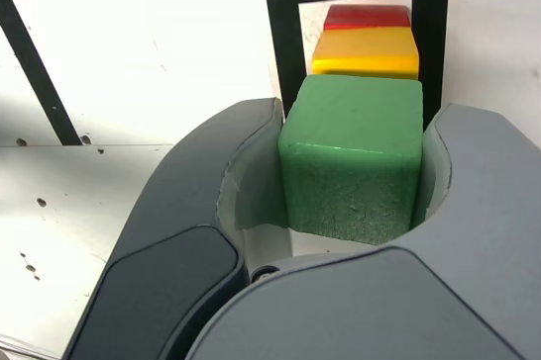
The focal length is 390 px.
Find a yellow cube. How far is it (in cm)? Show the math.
Location: (375, 50)
Edges: (314, 52), (417, 52)
Size in pixels = 417 − 314 = 103 px
True size ≈ 4.0 cm
Depth = focal length × true size ÷ size in pixels = 390 × 4.0 ÷ 103 = 15.1 cm
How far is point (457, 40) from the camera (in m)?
0.212
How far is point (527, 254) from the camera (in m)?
0.060
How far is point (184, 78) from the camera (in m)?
0.258
